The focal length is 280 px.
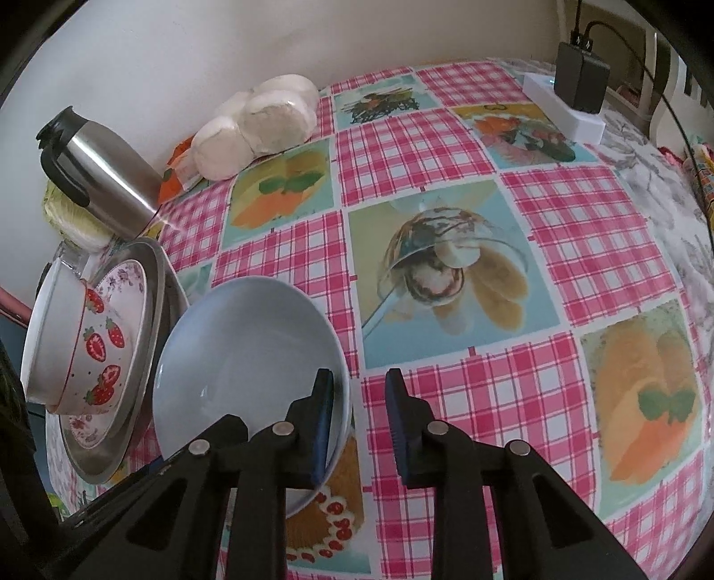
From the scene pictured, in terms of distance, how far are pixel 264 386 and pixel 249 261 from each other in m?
0.109

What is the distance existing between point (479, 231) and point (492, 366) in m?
0.084

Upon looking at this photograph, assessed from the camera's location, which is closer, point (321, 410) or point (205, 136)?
point (321, 410)

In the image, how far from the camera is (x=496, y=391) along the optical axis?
0.120 metres

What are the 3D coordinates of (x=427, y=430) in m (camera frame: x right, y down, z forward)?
(0.022, 0.039, 0.077)

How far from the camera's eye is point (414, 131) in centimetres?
21.0

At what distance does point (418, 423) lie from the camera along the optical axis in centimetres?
8.3

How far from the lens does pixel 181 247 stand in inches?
9.86

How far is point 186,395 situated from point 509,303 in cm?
18.9

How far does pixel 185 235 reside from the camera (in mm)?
256

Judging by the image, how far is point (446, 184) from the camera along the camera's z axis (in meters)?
0.177

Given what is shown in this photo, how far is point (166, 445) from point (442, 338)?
0.524 ft

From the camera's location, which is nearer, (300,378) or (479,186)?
(300,378)

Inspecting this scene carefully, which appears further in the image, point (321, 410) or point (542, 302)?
point (542, 302)

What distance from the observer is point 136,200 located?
29.7cm

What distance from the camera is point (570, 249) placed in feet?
0.434

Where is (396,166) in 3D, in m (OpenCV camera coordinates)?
(0.033, -0.112, 0.197)
